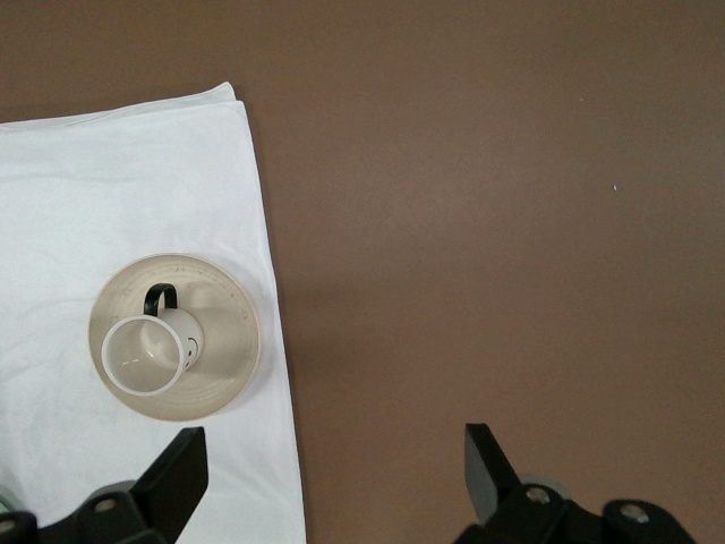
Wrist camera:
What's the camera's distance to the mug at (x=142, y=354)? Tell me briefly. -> 59.5 cm or so.
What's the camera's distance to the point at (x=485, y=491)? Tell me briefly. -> 12.4 cm or so.
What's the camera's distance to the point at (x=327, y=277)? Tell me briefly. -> 59.6 cm or so.
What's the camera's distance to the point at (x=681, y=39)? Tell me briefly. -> 57.5 cm or so.
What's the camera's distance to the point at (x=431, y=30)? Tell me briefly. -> 57.0 cm or so.
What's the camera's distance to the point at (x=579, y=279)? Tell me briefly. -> 60.1 cm or so.
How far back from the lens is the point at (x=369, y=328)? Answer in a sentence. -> That's 60.3 cm.
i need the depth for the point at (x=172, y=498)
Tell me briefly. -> 12.2 cm from the camera.
